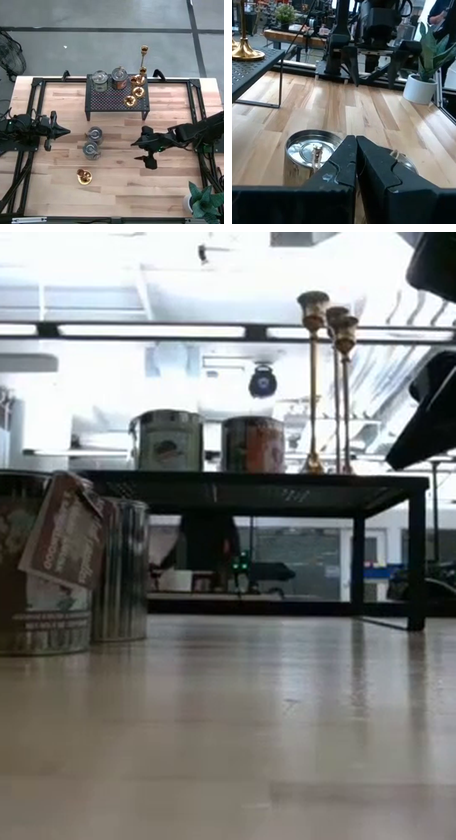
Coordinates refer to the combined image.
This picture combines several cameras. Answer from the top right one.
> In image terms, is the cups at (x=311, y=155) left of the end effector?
yes
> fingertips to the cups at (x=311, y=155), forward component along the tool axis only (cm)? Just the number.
10.2
